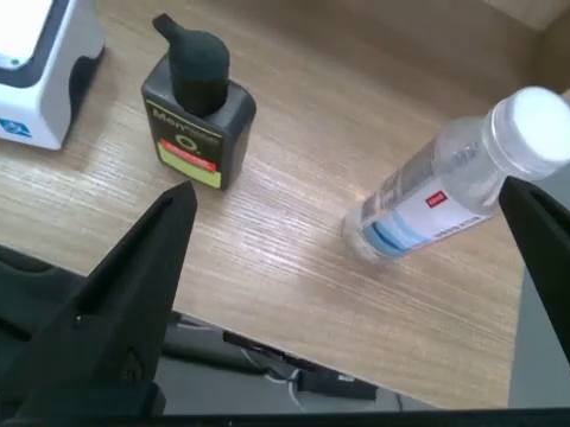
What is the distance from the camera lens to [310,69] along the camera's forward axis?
389 millimetres

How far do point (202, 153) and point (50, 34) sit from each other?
131 mm

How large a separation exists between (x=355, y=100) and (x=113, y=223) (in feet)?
0.829

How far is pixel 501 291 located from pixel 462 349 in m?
0.075

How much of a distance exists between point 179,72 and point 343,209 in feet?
0.659

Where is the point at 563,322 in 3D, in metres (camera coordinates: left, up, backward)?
(-0.068, -0.027, -0.089)

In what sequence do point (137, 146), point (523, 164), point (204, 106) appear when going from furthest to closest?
point (137, 146) → point (204, 106) → point (523, 164)

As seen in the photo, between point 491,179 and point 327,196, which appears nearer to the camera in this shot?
point 491,179

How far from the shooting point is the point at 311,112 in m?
0.378

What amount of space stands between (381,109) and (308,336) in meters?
0.237

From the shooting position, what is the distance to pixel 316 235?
0.350 meters

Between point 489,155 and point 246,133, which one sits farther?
point 246,133

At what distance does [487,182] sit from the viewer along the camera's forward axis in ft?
0.586

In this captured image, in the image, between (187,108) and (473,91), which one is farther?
(473,91)

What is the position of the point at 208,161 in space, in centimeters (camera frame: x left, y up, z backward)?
(5.5, 3.8, -28.7)

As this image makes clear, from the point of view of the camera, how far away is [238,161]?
0.303 meters

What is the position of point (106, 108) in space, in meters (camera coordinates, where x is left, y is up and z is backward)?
(0.148, 0.088, -0.334)

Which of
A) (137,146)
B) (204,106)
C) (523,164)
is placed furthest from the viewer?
(137,146)

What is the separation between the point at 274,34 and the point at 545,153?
0.997 feet

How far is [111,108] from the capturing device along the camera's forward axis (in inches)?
13.21

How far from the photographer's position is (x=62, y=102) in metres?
0.299

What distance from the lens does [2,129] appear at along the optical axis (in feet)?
0.963

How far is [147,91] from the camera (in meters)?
0.237
